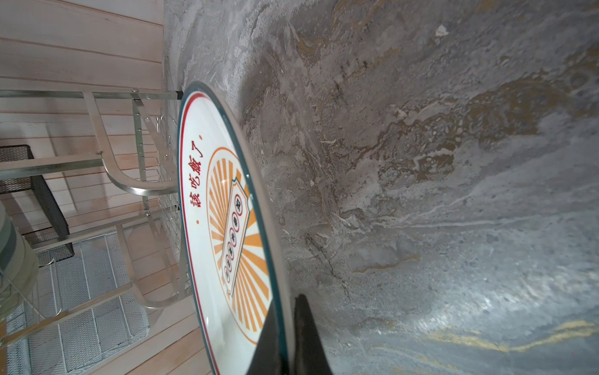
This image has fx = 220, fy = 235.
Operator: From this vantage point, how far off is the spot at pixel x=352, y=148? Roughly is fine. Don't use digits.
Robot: seven inches
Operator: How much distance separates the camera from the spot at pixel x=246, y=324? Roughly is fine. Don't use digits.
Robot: six inches
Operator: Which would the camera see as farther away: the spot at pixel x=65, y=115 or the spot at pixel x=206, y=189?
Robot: the spot at pixel x=65, y=115
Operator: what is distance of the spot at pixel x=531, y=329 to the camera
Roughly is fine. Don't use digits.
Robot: five inches
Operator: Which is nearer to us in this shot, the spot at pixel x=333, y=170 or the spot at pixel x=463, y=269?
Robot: the spot at pixel x=463, y=269
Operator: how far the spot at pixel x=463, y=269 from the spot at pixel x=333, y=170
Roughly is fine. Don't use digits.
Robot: four inches
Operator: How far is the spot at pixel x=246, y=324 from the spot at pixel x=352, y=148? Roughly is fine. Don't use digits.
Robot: six inches
